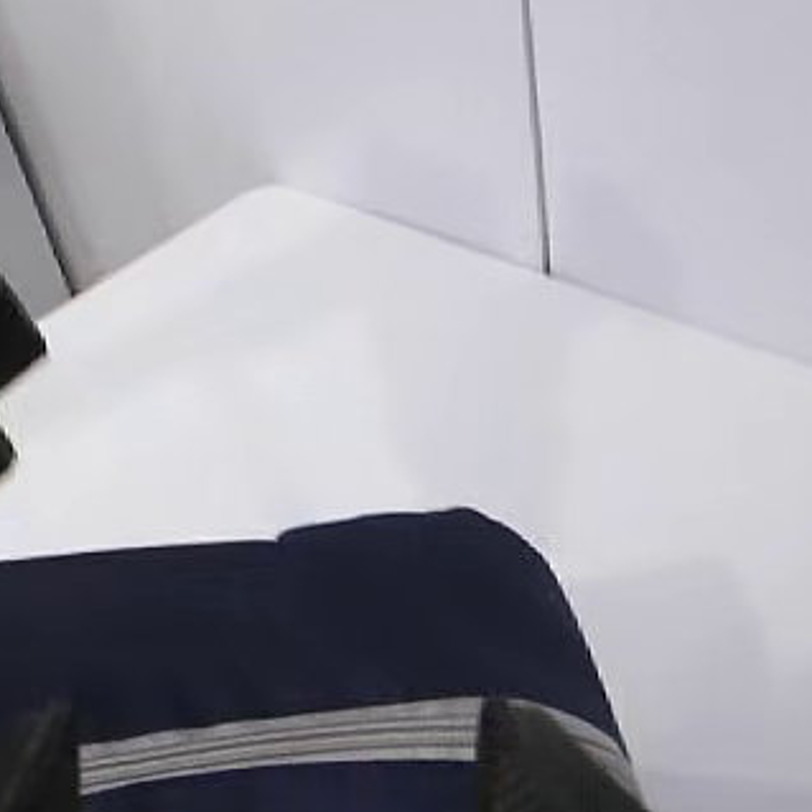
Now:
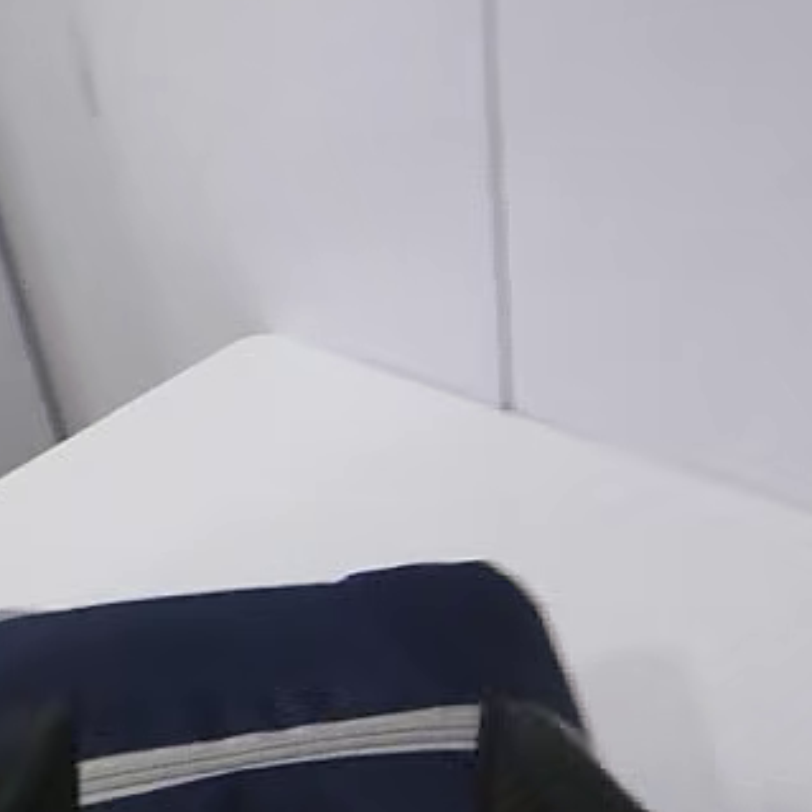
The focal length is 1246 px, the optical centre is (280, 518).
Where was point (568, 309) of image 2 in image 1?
[612, 159]
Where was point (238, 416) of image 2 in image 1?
[243, 282]
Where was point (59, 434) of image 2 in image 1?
[72, 294]
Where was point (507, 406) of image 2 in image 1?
[545, 269]
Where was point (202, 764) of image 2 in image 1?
[99, 774]
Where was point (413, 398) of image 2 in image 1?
[437, 261]
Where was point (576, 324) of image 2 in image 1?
[621, 177]
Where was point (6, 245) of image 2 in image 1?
[4, 87]
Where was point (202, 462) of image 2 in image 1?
[201, 336]
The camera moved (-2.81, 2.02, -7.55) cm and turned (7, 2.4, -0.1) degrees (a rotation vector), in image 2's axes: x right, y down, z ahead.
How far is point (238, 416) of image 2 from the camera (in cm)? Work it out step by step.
Same point in image 1: (243, 282)
Lens distortion: small
Corrected for the turn = (243, 282) rotated by (-7, -2.4, 0.1) degrees = (192, 436)
Parallax in x = 192 - 238 = -46 px
Pixels from centre = 192 - 280 = -88 px
Depth = (focal length * move right - pixels from centre * move ahead) / parallax = (1246 * (-2.81) - (-88) * (-7.55)) / (-46) = (-3501.26 - 664.4) / (-46) = -4165.66 / (-46) = 90.6 cm
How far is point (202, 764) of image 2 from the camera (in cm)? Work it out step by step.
Same point in image 1: (99, 774)
Lens distortion: small
Corrected for the turn = (99, 774) rotated by (-7, -2.4, 0.1) degrees = (38, 940)
Parallax in y = 940 - 764 = 176 px
Pixels from centre = 940 - 518 = 422 px
Depth = (focal length * move down - pixels from centre * move ahead) / parallax = (1246 * 2.02 - 422 * (-7.55)) / 176 = (2516.92 - (-3186.1)) / 176 = 5703.02 / 176 = 32.4 cm
